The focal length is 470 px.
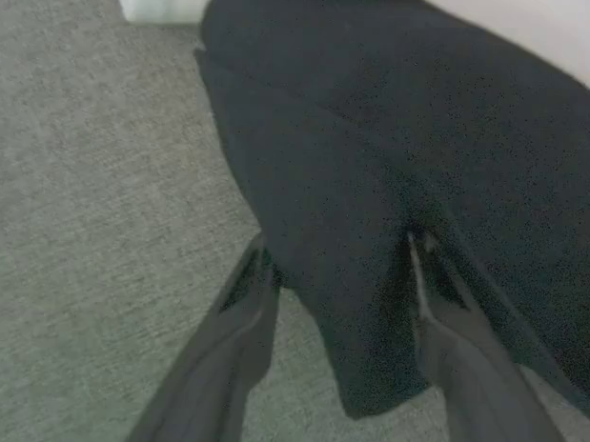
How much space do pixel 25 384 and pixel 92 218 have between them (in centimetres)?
4.1

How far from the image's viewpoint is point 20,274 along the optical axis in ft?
0.415

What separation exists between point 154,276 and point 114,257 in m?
0.011

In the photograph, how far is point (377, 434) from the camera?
0.118 metres

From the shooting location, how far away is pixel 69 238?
12.7cm

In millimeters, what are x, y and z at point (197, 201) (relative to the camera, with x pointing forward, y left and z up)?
(127, 25, 5)

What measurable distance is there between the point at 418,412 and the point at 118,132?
0.107 m

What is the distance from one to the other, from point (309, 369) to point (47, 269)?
0.228 feet

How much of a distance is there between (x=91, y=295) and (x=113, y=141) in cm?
4.0

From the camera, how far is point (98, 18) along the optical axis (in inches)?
5.54

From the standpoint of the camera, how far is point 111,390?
0.121 m

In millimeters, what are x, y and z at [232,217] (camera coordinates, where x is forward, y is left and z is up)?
(126, 16, 1)

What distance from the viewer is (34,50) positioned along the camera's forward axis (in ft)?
0.458

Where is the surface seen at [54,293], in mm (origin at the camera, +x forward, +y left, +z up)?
(125, 58, -18)

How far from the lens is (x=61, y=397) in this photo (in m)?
0.122

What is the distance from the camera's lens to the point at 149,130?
0.432ft

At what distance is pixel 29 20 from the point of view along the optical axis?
0.467 feet
